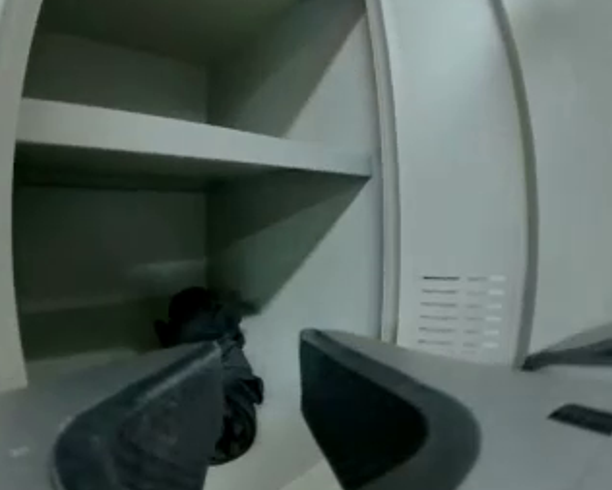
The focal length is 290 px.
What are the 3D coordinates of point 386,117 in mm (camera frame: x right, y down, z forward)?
(71, -106, 232)

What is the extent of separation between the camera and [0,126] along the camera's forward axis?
56mm

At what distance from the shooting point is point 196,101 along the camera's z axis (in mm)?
479

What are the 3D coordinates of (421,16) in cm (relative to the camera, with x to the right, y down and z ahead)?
(10.8, -19.2, 20.3)

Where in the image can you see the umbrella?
(206,320)

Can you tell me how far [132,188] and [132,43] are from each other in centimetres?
24.9

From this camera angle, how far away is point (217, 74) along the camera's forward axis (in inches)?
18.13

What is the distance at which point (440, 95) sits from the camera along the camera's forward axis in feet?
0.695

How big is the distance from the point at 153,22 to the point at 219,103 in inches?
7.18

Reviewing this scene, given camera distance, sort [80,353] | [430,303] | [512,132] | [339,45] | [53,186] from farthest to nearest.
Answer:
1. [80,353]
2. [53,186]
3. [339,45]
4. [430,303]
5. [512,132]

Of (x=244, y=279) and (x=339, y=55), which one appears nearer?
(x=339, y=55)

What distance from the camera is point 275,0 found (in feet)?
0.960

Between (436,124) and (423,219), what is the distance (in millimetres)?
77

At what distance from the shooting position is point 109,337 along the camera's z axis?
17.18 inches

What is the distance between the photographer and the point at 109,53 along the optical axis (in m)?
0.346

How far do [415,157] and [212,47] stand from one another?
1.307ft

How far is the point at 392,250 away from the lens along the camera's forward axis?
24.8 centimetres

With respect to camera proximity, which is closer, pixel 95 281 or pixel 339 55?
pixel 339 55
